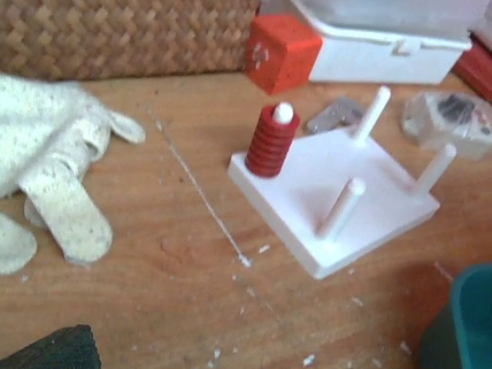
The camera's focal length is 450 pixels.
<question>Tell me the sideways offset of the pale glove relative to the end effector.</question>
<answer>19.1 cm left</answer>
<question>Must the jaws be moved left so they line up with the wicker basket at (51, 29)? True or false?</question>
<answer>true</answer>
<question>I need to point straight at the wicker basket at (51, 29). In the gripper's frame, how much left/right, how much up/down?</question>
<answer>19.1 cm left, then 3.7 cm up</answer>
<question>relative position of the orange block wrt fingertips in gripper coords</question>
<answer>2.9 cm left, then 0.9 cm up, then 37.8 cm forward</answer>
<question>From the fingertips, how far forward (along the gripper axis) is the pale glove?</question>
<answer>roughly 19.4 cm</answer>
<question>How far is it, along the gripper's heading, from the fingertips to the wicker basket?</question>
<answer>roughly 26.9 cm</answer>
